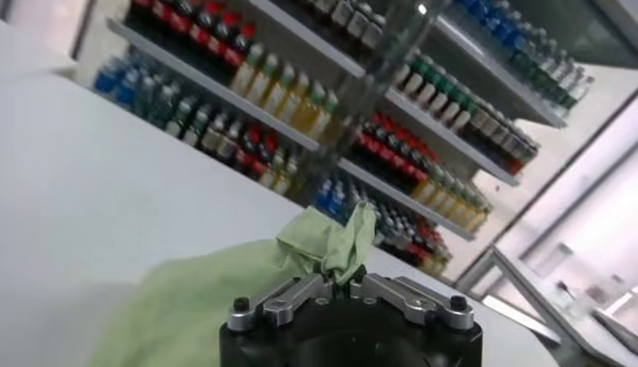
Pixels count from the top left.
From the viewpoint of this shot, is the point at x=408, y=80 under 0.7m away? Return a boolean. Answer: false
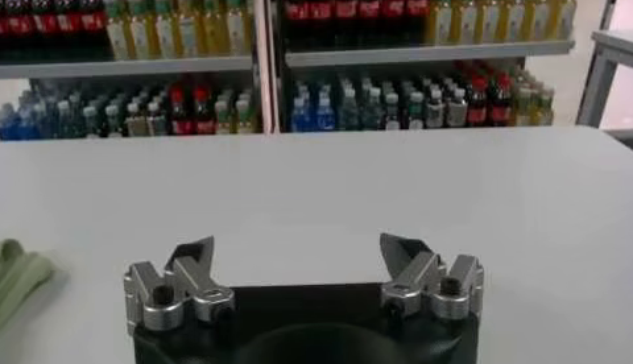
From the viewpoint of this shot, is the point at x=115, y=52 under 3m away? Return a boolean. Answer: true
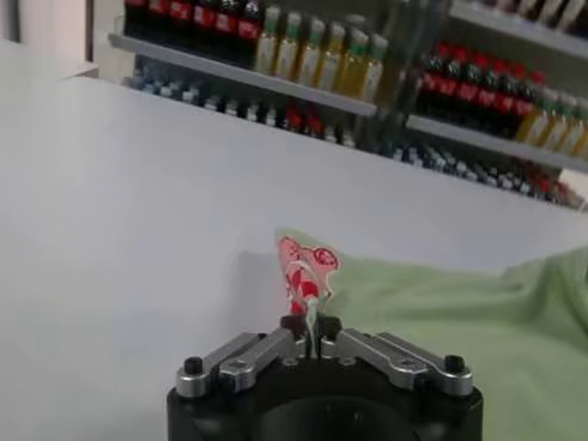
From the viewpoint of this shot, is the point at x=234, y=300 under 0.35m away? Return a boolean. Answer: true
